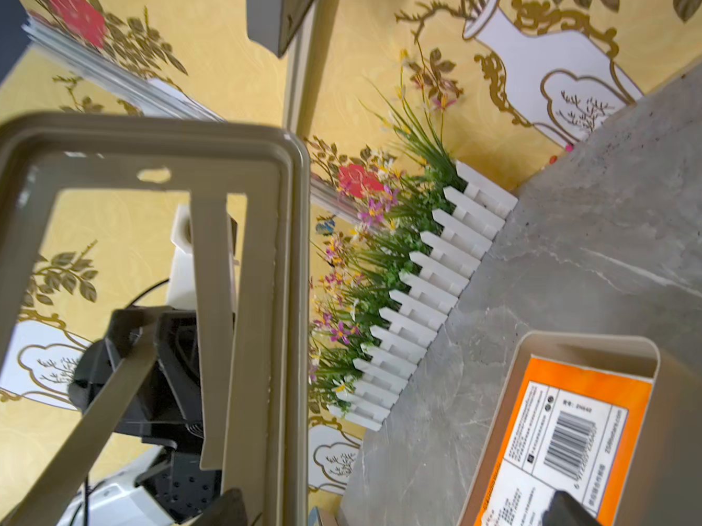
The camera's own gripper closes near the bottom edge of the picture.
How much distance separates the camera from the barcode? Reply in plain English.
Close to 8.2in.
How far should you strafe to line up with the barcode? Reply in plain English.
Best guess: 4.2in right.
